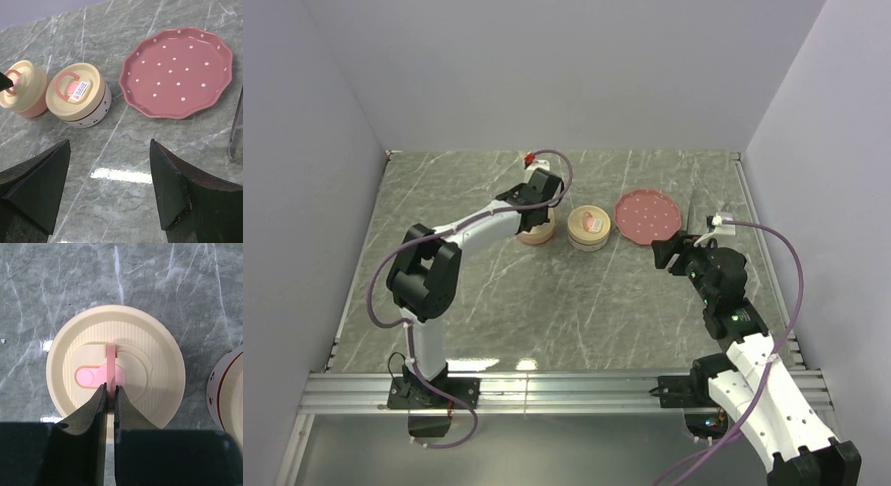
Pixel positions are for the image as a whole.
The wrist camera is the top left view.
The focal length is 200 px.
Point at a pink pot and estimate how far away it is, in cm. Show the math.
Location: (25, 93)
Opposite edges: (17, 113), (34, 65)
Size in the image = √((34 - 17)² + (113 - 65)²) = 51 px
Real size ≈ 11.1 cm
Depth = focal length · real size / size in the image = 200 · 11.1 / 51 = 43.5 cm
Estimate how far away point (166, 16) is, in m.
0.445
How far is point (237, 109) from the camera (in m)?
0.308
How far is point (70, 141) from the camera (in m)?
0.401
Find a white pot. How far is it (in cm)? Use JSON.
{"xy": [81, 96], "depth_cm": 35.1}
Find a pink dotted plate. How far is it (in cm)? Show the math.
Location: (177, 71)
Opposite edges: (124, 97), (229, 49)
Size in the image = √((229 - 124)² + (97 - 49)²) = 115 px
Real size ≈ 19.3 cm
Depth = focal length · real size / size in the image = 200 · 19.3 / 115 = 33.6 cm
